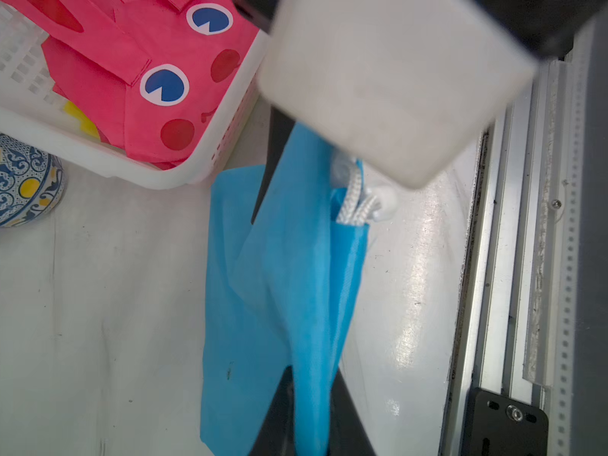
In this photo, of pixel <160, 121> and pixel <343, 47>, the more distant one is pixel <160, 121>.
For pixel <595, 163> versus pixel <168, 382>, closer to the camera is pixel <168, 382>.
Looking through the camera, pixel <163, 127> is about 24.8 centimetres away.
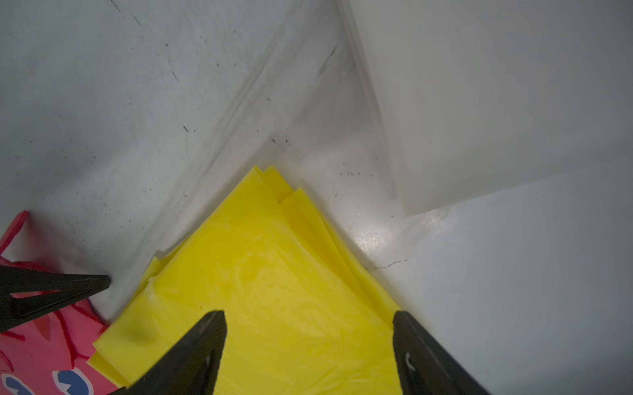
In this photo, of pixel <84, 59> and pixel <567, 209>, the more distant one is pixel <84, 59>.
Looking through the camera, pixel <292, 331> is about 17.3 centimetres away.
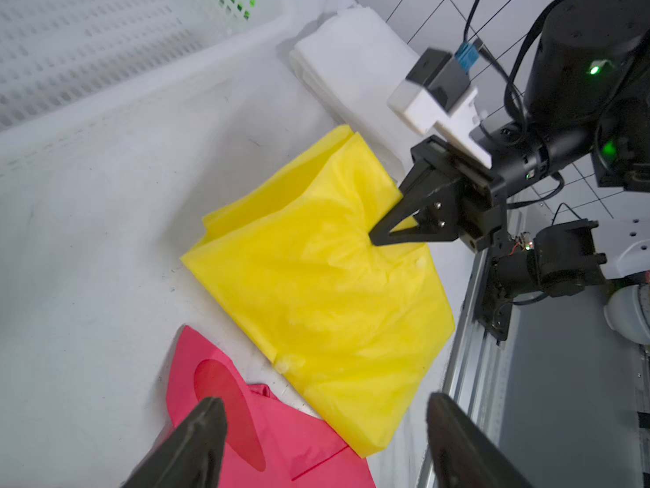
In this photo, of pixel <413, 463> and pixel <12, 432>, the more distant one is pixel <413, 463>.
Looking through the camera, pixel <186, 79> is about 24.5 centimetres away.
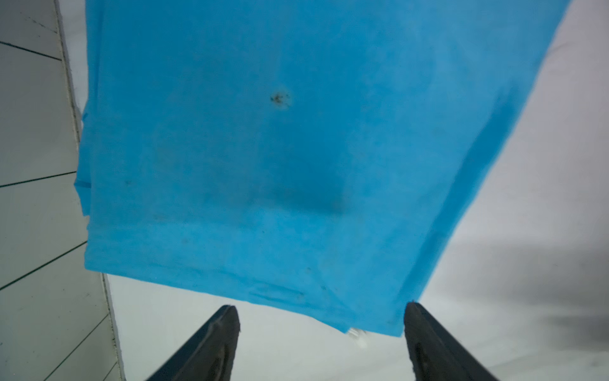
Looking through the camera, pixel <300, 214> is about 14.3 centimetres away.
